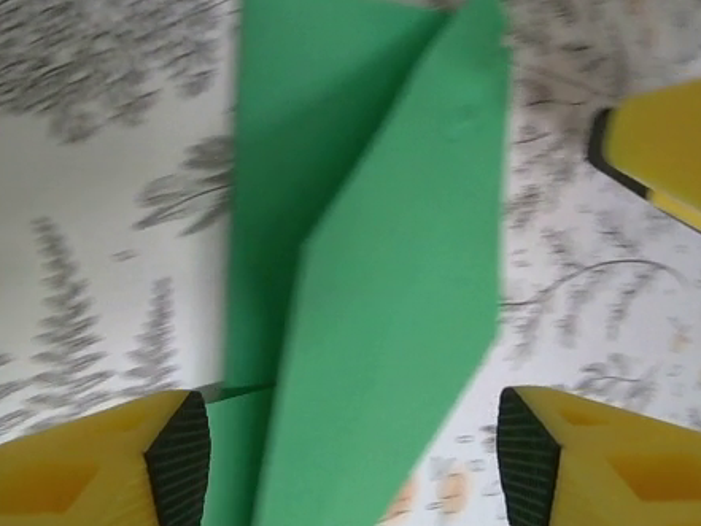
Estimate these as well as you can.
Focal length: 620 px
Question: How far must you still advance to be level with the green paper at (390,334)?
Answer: 6.1 centimetres

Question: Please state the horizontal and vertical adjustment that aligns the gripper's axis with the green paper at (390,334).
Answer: right: 1.1 centimetres, then down: 3.4 centimetres

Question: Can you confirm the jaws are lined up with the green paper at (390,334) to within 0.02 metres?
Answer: no

